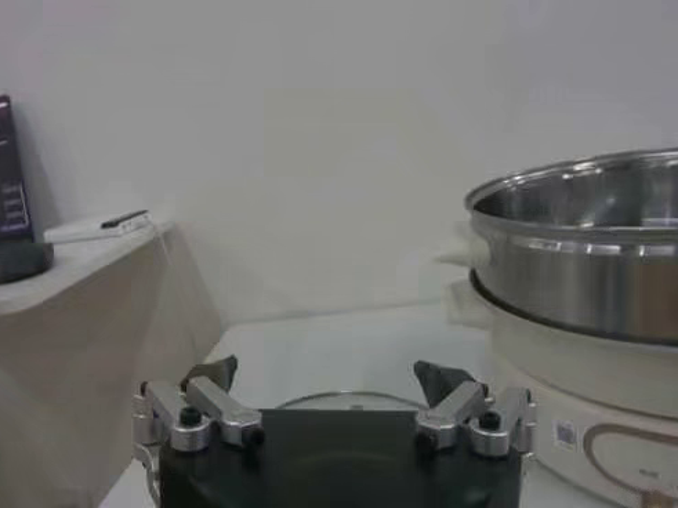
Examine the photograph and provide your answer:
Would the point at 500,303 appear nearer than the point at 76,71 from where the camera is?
Yes

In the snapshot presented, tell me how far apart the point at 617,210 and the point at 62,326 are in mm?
931

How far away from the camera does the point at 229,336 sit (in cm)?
77.4

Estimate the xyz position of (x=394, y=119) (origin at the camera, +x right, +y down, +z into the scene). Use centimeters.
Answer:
(8.2, -20.1, 68.8)

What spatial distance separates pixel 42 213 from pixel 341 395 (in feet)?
2.138

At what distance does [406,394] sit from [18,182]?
2.411ft

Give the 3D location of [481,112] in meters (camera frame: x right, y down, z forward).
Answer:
(0.204, -0.204, 0.669)

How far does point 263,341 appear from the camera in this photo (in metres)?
0.728

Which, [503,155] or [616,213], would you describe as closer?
[616,213]

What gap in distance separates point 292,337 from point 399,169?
31.4 cm

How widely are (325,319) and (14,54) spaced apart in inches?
27.26

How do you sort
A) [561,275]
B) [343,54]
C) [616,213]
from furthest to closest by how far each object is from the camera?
[343,54]
[616,213]
[561,275]

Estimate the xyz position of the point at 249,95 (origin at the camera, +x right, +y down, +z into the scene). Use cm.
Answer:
(-14.2, -24.7, 70.5)

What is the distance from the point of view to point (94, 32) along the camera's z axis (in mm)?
706

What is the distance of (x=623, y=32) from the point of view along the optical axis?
1.992 feet

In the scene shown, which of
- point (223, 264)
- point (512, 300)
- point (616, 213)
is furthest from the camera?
point (223, 264)

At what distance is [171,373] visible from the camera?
86.0 centimetres

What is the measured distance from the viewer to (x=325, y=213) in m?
0.740

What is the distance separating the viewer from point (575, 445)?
36.4 cm

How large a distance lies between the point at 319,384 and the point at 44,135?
2.113 ft

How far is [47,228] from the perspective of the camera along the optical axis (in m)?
0.805

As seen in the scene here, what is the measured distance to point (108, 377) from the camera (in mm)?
879

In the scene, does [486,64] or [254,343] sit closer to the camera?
[486,64]
